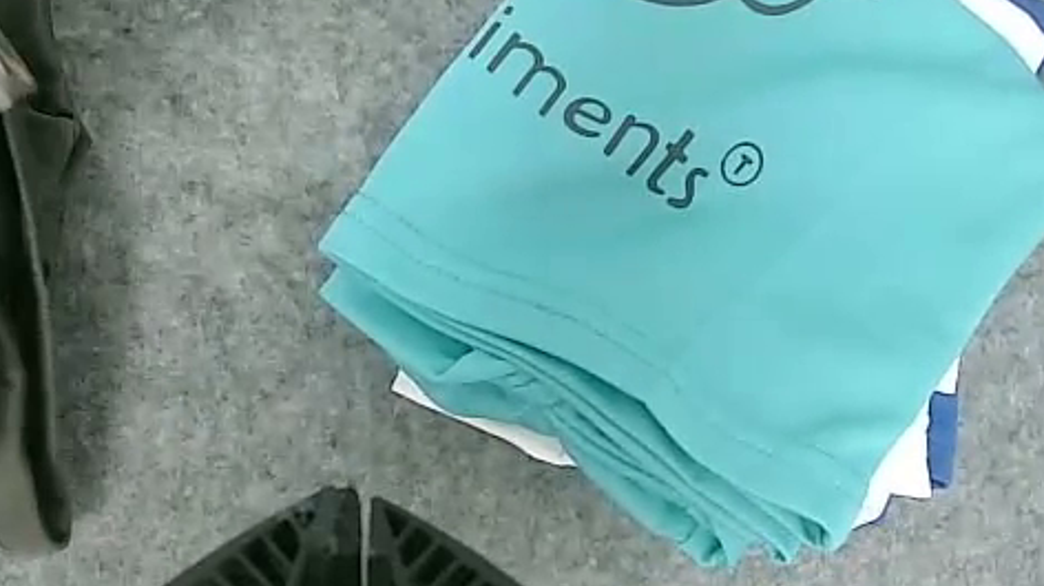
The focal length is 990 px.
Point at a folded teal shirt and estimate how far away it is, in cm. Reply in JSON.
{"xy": [742, 224], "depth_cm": 25.4}
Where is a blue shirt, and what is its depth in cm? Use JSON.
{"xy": [1042, 16], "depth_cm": 29.2}
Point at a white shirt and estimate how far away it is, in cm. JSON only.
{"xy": [529, 443], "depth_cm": 26.4}
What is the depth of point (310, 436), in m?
0.284
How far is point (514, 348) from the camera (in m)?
0.242
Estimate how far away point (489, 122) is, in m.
0.252
